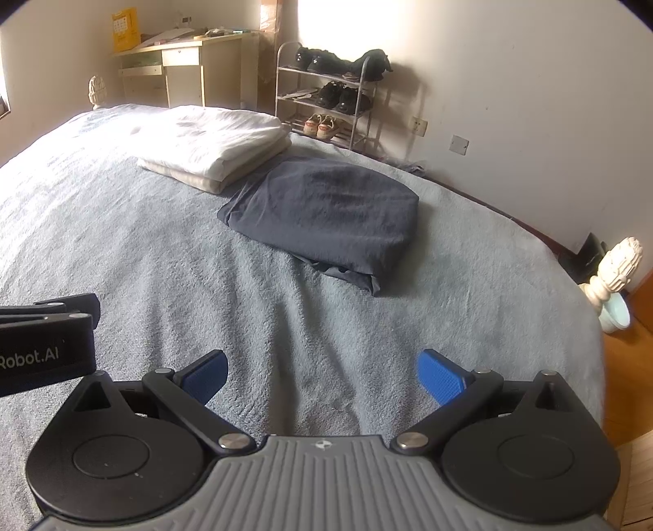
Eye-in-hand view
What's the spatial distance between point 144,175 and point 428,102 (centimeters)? 130.8 cm
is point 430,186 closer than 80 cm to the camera Yep
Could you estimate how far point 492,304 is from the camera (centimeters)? 37.5 cm
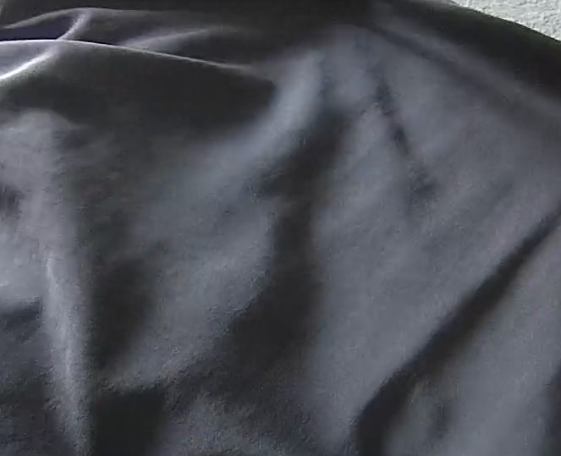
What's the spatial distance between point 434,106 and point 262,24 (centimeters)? 7.2 cm
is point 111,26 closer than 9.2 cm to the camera Nope
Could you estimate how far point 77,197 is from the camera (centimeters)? 17.3 cm
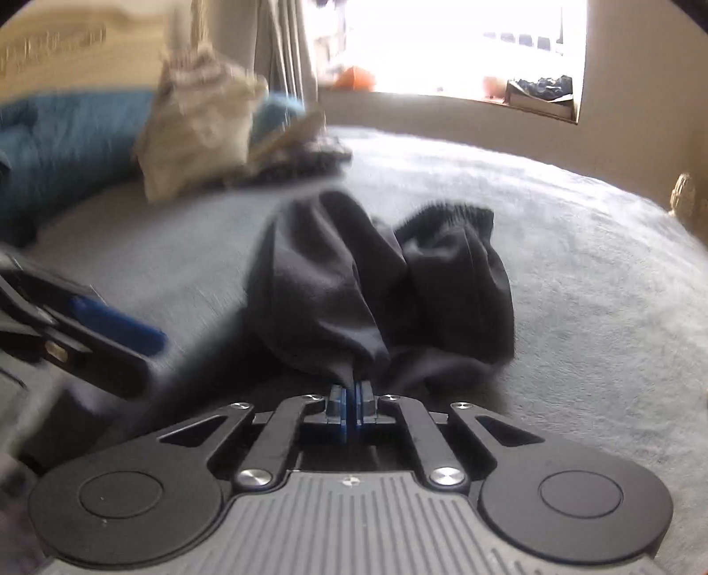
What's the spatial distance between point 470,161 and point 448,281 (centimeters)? 59.7 cm
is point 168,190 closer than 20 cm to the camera Nope
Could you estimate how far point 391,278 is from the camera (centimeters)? 17.5 cm
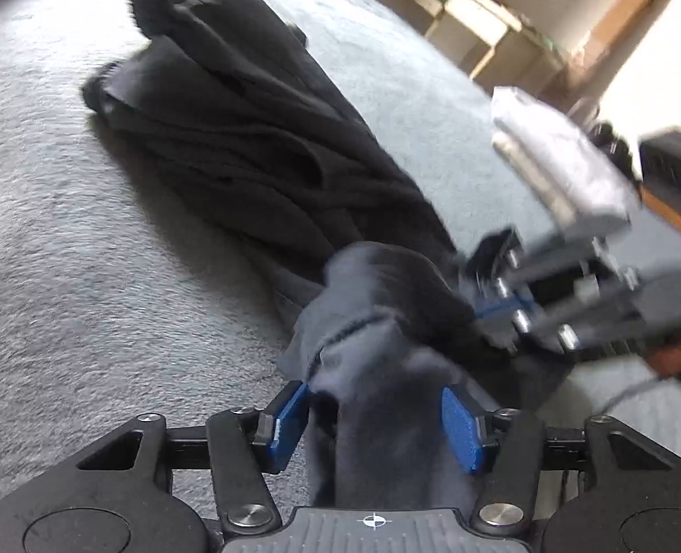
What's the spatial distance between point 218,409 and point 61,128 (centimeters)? 19.4 cm
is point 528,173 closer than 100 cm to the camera Yep
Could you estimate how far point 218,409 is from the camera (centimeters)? 16.5 cm
